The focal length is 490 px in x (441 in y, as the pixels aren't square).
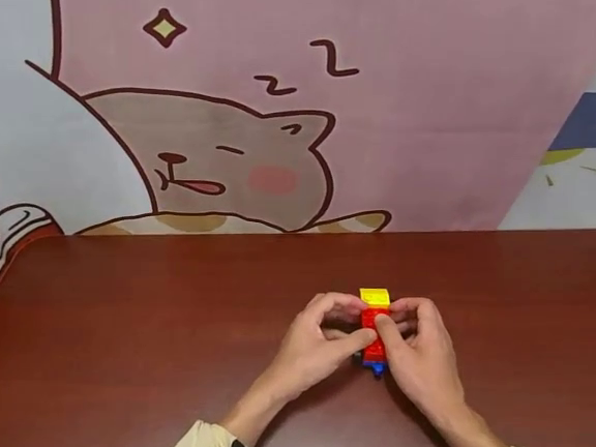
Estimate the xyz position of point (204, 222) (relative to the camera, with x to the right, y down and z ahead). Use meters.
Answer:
(-0.136, -0.002, 0.695)

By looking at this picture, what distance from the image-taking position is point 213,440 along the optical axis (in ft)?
1.383

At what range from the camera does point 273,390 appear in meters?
0.463

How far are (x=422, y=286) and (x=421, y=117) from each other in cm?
26.0

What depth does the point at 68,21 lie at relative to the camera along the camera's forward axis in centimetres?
45.0

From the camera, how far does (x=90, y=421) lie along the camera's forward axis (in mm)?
489

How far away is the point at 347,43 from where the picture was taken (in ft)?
1.553

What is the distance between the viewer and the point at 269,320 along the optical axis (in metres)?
0.609

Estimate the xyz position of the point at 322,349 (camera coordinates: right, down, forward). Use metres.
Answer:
(0.023, 0.140, 0.491)

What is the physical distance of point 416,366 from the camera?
0.483 m

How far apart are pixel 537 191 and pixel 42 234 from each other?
2.283 feet

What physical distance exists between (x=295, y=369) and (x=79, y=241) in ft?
1.364

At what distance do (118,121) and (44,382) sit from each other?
337mm

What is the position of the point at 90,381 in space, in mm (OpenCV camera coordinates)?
(-231, 195, 521)

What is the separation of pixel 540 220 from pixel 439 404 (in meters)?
0.367

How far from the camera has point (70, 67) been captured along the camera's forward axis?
0.487 metres

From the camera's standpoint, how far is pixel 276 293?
0.644 metres
